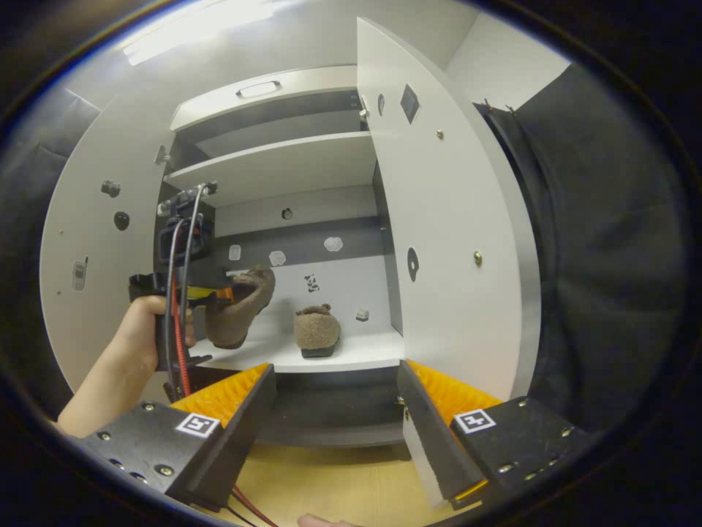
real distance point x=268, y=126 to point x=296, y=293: 55 cm
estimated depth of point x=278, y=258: 66 cm
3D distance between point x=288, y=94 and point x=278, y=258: 52 cm
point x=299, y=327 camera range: 38 cm
